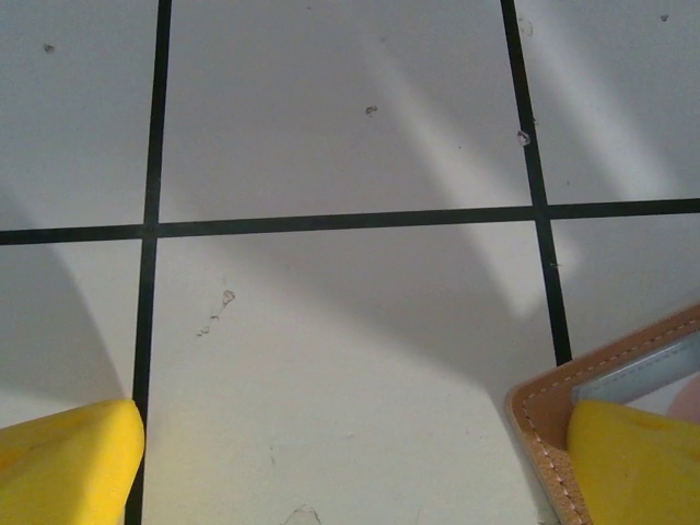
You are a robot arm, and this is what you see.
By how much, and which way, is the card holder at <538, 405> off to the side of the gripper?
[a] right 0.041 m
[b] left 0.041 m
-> a
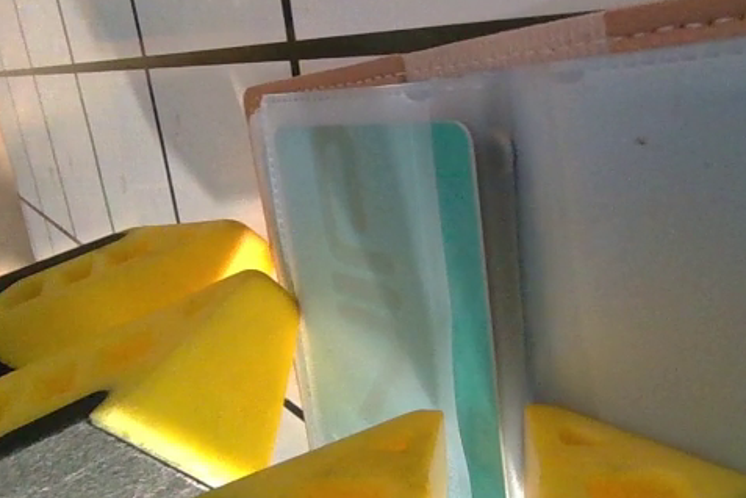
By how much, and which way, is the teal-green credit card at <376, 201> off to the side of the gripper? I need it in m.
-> Left 0.017 m.
